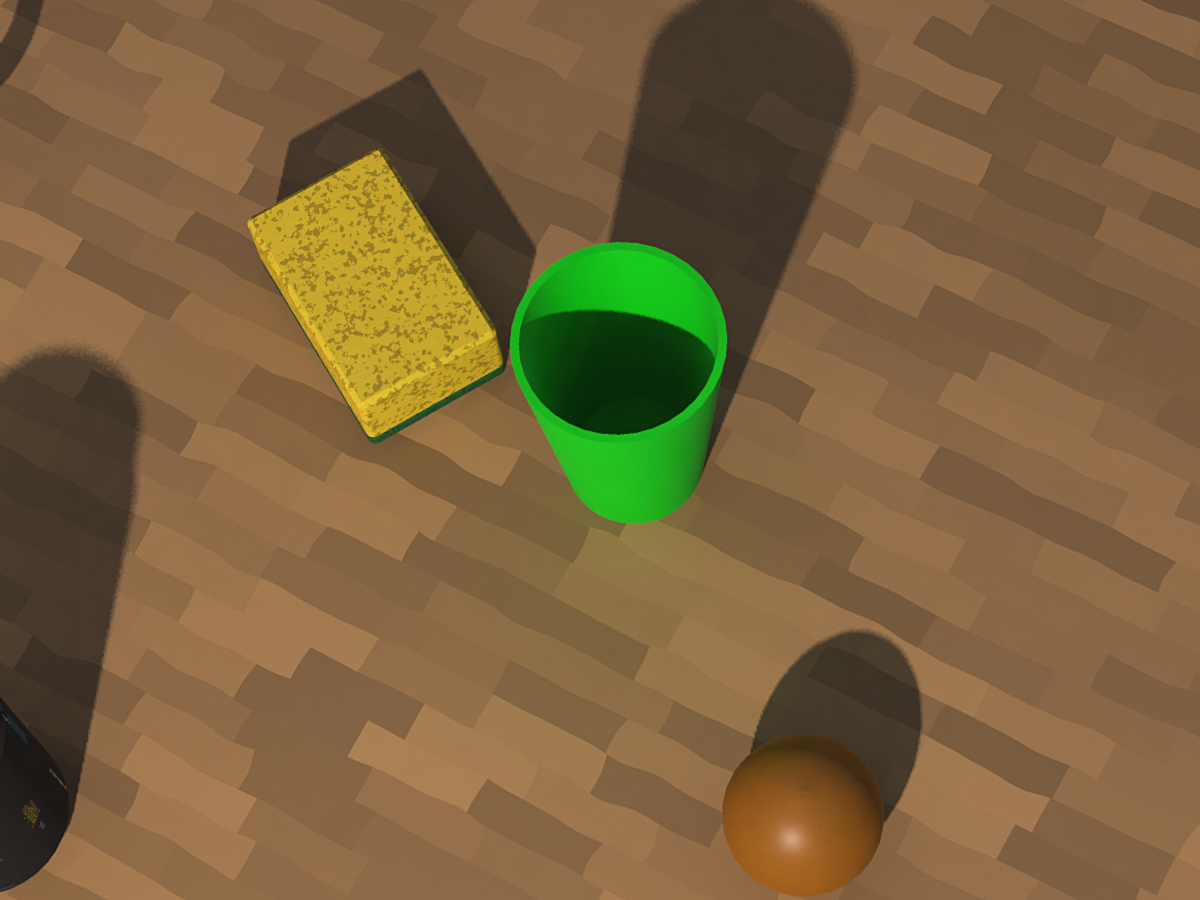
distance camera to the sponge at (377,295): 117.0 centimetres
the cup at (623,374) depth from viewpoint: 117.1 centimetres
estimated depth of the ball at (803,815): 107.4 centimetres
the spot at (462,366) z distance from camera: 117.2 centimetres
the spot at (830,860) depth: 107.8 centimetres
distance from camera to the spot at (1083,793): 112.8 centimetres
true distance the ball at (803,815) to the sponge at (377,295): 25.6 centimetres
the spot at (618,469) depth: 109.8 centimetres
